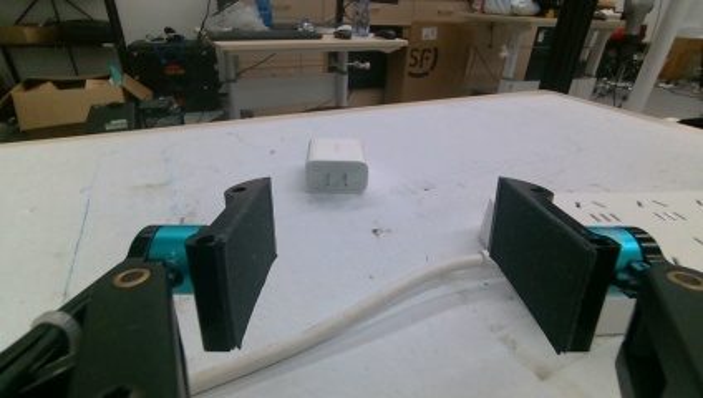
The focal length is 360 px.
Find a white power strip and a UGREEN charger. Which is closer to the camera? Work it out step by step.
White power strip: pixel (665, 213), depth: about 21.5 cm
UGREEN charger: pixel (335, 166), depth: about 26.6 cm
Depths: 21.5 < 26.6
Closer to the camera: white power strip
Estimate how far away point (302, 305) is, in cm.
18.0
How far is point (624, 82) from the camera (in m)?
2.694
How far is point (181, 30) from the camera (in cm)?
250.9
